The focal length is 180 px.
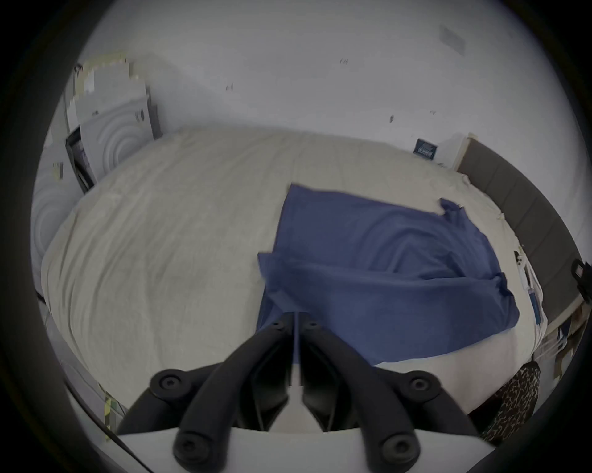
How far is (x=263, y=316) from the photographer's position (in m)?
0.198

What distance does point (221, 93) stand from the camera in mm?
766

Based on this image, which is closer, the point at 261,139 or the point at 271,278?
the point at 271,278

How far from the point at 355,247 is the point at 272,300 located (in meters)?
0.166

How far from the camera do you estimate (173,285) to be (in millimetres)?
210

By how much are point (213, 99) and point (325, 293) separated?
123.2 centimetres

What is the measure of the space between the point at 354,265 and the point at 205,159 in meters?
0.544

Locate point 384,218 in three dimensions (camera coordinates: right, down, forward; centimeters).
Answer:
(19.0, -3.9, 34.5)

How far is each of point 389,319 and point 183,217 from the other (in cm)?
39.2

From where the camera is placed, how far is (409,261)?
275 millimetres

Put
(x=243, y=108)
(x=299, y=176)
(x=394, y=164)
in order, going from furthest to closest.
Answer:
(x=243, y=108), (x=394, y=164), (x=299, y=176)

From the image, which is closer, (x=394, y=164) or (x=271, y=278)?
(x=271, y=278)

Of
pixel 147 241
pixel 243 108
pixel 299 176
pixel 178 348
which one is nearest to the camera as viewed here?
pixel 178 348

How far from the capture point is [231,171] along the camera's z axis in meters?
0.433

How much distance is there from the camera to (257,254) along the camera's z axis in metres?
0.259

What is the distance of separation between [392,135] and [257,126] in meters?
0.842

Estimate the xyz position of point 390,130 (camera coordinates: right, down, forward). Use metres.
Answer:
(0.578, -0.656, 0.846)

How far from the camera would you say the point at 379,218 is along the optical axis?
0.344 metres

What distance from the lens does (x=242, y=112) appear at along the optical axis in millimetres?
857

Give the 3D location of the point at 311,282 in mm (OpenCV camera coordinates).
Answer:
(20, 60, 226)

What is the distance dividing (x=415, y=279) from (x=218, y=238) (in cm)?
33.9

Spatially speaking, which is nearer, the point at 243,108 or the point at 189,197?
the point at 189,197

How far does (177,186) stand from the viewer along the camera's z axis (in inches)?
14.74
